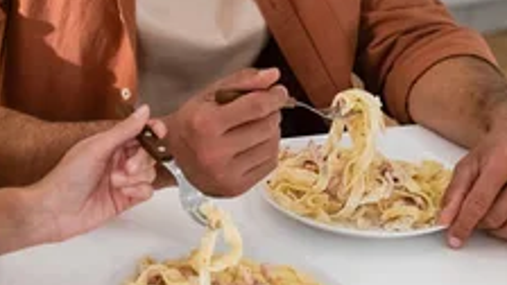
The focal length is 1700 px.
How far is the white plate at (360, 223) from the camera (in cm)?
185.4
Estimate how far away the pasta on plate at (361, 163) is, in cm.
167.1
